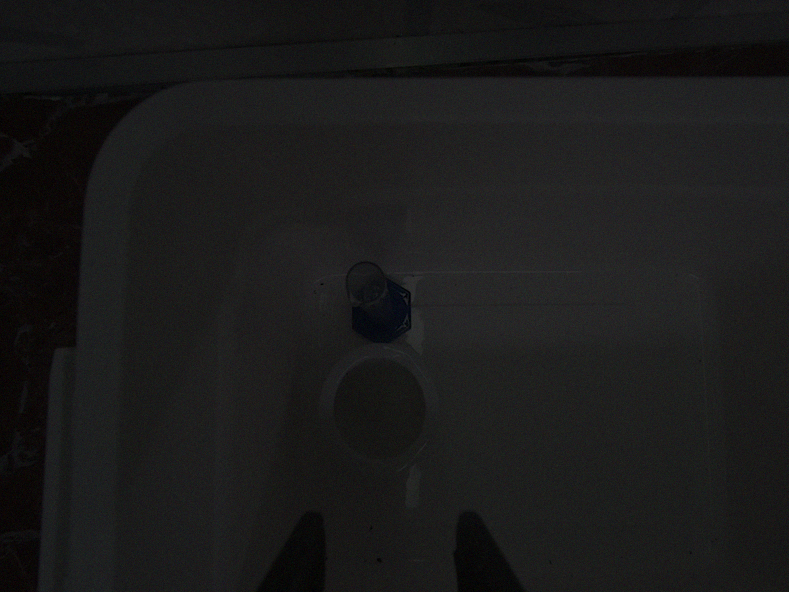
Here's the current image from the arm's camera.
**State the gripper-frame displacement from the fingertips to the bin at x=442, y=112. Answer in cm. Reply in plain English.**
1.6 cm right, 7.8 cm up and 6.7 cm forward to get there.

